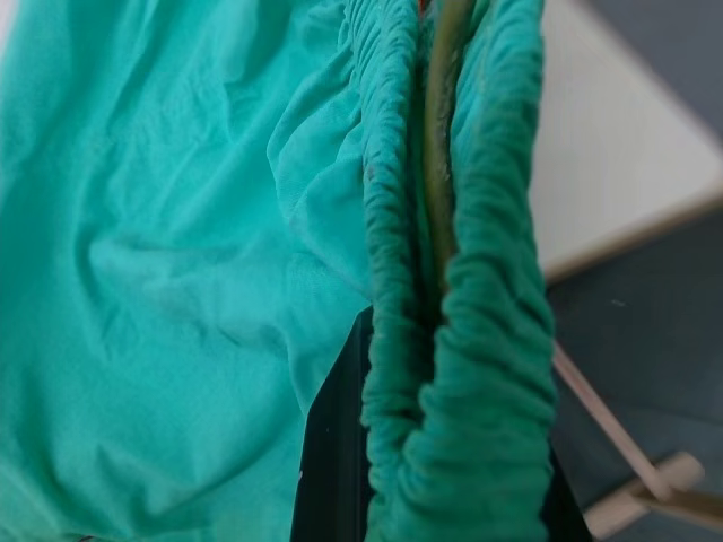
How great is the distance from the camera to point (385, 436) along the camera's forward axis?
0.06m

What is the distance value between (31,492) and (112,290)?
8.0cm

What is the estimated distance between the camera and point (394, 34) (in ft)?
0.26

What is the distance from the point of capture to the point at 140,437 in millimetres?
154

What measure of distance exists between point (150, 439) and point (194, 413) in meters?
0.02

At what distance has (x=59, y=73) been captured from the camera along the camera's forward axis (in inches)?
7.63

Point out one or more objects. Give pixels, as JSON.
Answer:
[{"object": "wire hanger", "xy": [441, 148]}]

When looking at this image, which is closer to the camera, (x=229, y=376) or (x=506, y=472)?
(x=506, y=472)

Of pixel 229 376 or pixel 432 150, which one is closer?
pixel 432 150

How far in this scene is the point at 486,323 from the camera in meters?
0.06

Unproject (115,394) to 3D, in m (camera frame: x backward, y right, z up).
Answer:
(-0.160, -0.088, -0.045)

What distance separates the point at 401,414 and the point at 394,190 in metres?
0.03

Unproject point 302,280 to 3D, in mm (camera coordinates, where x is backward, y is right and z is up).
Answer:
(-119, -15, -2)

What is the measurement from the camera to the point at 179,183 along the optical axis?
0.17m

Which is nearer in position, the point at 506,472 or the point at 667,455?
the point at 506,472

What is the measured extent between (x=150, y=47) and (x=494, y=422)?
203 mm

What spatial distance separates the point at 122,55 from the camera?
19.1cm

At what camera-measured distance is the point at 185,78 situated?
0.592 ft
